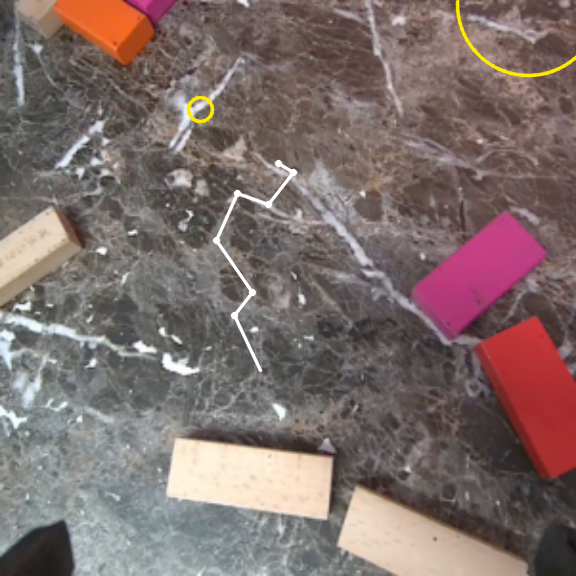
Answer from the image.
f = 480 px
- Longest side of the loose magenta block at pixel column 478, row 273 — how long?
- Approx. 0.063m.
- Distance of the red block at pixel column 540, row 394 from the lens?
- Approx. 0.213m.
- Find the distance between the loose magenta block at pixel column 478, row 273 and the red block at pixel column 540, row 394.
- Approx. 0.057m.
